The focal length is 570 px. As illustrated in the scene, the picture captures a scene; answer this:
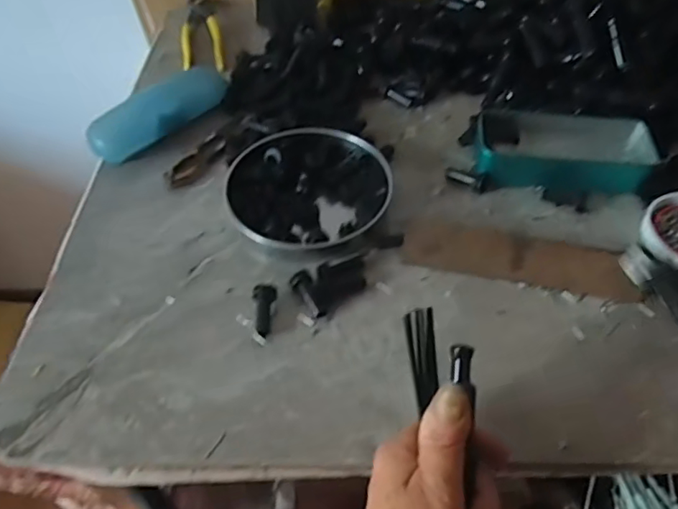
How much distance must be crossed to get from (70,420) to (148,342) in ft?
0.230

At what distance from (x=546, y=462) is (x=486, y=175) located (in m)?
0.247

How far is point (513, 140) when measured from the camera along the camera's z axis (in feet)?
1.764

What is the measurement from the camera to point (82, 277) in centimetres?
45.1

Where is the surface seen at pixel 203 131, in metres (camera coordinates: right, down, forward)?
(-0.141, -0.128, 0.589)

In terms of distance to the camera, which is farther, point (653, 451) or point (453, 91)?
point (453, 91)

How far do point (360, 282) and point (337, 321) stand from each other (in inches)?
1.53

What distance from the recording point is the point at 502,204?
504 mm

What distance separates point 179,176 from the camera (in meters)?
0.524

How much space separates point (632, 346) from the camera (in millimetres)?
406

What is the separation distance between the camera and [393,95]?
1.991 feet

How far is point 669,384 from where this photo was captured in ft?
1.267

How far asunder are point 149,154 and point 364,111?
0.222 m

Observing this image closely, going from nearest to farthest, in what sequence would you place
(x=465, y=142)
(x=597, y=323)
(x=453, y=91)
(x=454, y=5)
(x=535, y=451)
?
(x=535, y=451) < (x=597, y=323) < (x=465, y=142) < (x=453, y=91) < (x=454, y=5)

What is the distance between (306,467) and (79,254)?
25.5 centimetres

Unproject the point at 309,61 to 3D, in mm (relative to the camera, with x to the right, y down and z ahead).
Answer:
(-32, -217, 632)

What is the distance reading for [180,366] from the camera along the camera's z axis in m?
0.401

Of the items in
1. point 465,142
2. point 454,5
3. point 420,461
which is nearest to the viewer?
point 420,461

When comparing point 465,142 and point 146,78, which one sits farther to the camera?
point 146,78

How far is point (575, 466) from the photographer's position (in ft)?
1.161

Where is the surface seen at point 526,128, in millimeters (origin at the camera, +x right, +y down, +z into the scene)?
(180, -121, 537)

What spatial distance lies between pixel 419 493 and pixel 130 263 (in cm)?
29.1
